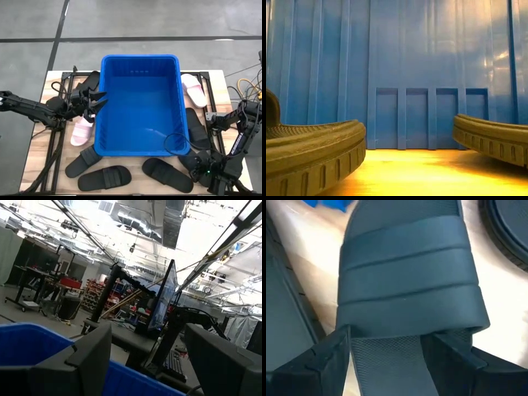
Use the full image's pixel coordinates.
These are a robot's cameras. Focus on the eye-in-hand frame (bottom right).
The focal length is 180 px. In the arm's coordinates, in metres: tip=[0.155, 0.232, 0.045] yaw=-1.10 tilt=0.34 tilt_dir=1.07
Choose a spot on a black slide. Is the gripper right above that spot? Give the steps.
Black slide: at (409, 278)
Going straight down, the gripper lands at: (389, 330)
Gap right in the picture ≈ 0.011 m
Gap up in the picture ≈ 0.030 m
Picture right, in the arm's axes = (cos(yaw), sin(yaw)) = (cos(-1.10), sin(-1.10)) = (0.454, -0.891)
Picture up, in the arm's axes = (-sin(yaw), cos(yaw)) = (0.891, 0.454)
Move = gap right × picture right + gap up × picture up = 0.011 × (0.454, -0.891) + 0.030 × (0.891, 0.454) = (0.032, 0.004) m
New position = tip + move = (0.155, 0.232) + (0.032, 0.004) = (0.187, 0.236) m
Length of the move = √(0.032² + 0.004²) = 0.032 m
Lined up (within 0.02 m)? 0.032 ≥ 0.02, so no
